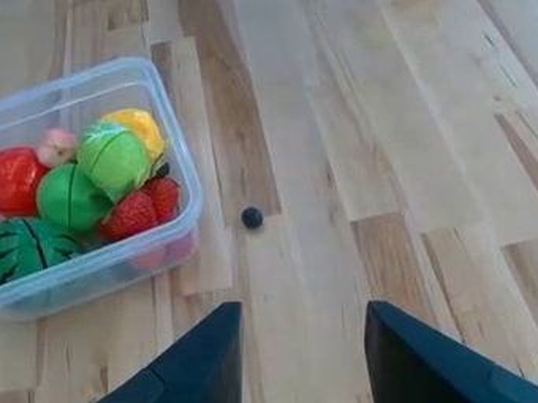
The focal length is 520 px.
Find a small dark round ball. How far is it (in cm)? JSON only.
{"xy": [249, 215], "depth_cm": 37.9}
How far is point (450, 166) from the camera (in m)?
0.391
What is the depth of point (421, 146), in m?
0.405
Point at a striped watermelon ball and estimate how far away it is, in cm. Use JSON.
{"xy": [27, 244], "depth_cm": 32.0}
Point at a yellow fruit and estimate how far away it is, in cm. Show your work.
Position in the image: (147, 128)
Edges: (118, 110), (164, 149)
Size in the image = √((164 − 118)² + (149 − 110)²) = 60 px
Actual size ≈ 4.6 cm
Depth = focal length × actual size ÷ size in the image = 520 × 4.6 ÷ 60 = 39.9 cm
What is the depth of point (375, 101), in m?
0.437
